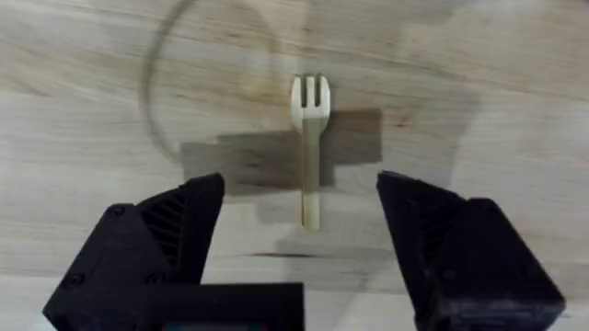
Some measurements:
From the viewpoint of this photo, point x=221, y=277 is 26.6 cm away.
The range from the camera to the fork at x=309, y=151 is 22.7 cm.
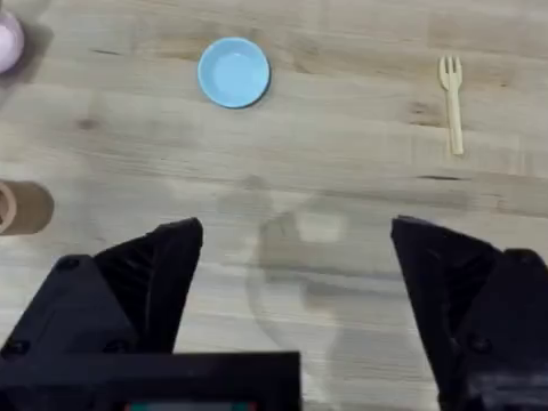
From the viewpoint of this photo, point x=305, y=178 is 47.2 cm away.
The range from the camera to the tan container at x=2, y=206 is 45.4 cm.
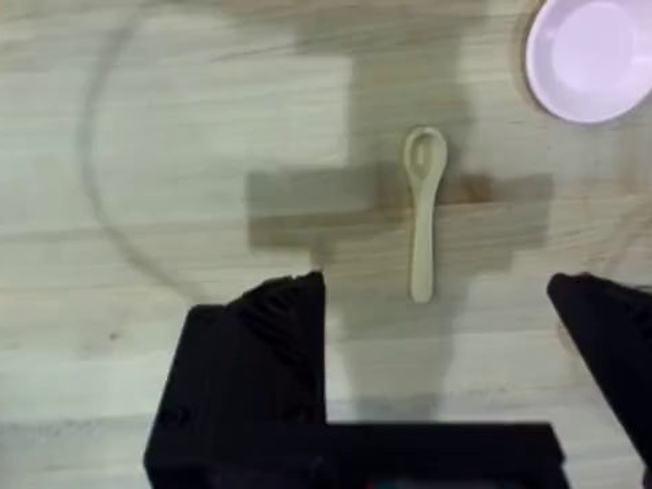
From the viewpoint of this photo, the spoon at x=423, y=211 is 30.4 cm away.
The range from the camera to point x=318, y=110 is 28.5 cm.
